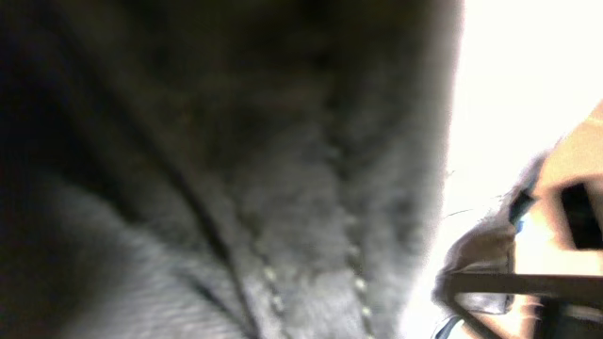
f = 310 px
- How far back from the lens is the surface at (577, 285)?
Options: 149 mm | 524 mm | 279 mm | 79 mm
- 149 mm
- Looking at this photo, is the surface at (560, 203) farther from the camera than the surface at (557, 280)?
Options: No | Yes
- Yes
- What's the camera depth reading for the surface at (587, 218)?
Options: 353 mm | 180 mm | 91 mm | 696 mm
- 180 mm
